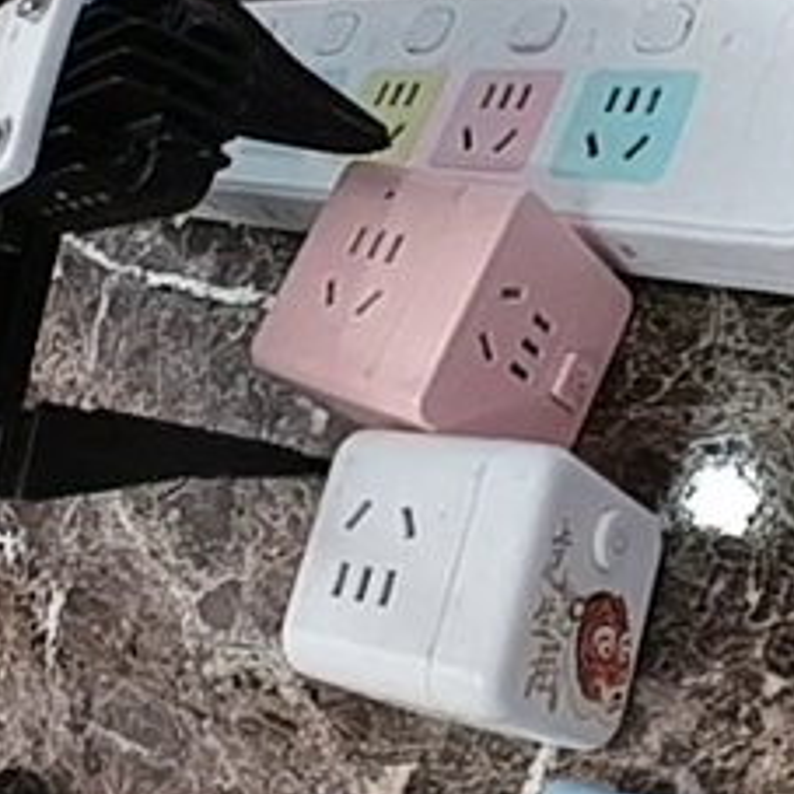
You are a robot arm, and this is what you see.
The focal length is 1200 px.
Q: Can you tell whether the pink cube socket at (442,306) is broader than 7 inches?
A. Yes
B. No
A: B. No
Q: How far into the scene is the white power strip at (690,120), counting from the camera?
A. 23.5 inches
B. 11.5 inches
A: B. 11.5 inches
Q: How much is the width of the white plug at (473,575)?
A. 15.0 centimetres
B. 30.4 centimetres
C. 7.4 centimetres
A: C. 7.4 centimetres
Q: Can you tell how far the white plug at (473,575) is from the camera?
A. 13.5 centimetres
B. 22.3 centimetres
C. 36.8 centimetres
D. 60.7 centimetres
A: B. 22.3 centimetres
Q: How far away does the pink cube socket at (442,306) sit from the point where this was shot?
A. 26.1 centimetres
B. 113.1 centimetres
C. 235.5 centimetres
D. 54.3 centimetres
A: A. 26.1 centimetres
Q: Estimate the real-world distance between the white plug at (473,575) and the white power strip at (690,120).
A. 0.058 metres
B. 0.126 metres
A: B. 0.126 metres
